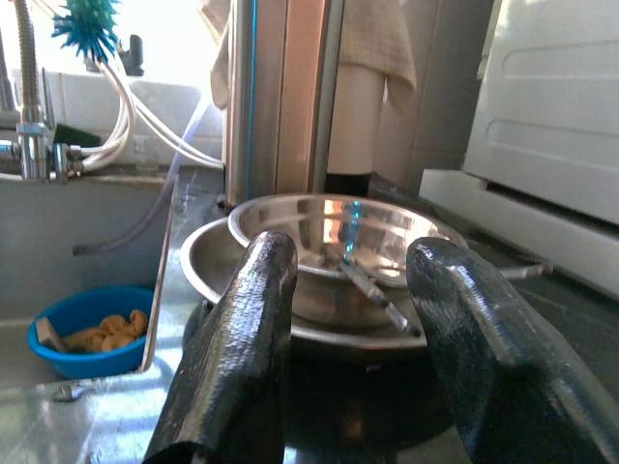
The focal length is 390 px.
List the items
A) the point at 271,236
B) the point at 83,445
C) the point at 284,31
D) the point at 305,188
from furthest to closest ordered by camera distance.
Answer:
the point at 305,188, the point at 284,31, the point at 83,445, the point at 271,236

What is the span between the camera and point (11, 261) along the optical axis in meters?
0.544

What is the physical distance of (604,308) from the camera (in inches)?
11.88

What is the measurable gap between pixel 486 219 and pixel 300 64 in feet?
1.054

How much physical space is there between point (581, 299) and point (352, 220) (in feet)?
0.666

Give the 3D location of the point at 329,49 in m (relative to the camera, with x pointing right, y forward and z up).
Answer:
(0.017, 0.361, 0.169)

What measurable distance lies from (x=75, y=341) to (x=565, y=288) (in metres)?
0.583

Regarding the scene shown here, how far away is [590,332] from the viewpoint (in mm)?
267

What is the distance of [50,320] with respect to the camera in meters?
0.522

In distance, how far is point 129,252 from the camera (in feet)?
1.876

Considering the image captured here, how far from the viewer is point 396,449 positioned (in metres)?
0.157

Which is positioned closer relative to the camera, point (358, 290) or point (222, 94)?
point (358, 290)

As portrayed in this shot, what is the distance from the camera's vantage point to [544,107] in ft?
1.425

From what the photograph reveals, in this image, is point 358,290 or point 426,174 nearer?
point 358,290

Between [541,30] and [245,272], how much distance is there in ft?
1.663

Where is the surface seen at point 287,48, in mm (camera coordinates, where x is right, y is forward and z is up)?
(-22, 357, 168)

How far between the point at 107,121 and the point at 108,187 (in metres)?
0.099

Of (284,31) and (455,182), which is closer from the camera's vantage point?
(284,31)

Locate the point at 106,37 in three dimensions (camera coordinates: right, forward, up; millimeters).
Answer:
(-202, 378, 191)

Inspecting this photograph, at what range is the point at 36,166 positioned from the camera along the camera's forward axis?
1.220 feet

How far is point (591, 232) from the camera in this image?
1.251 feet

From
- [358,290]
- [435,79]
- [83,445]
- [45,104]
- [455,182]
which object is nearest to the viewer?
[83,445]
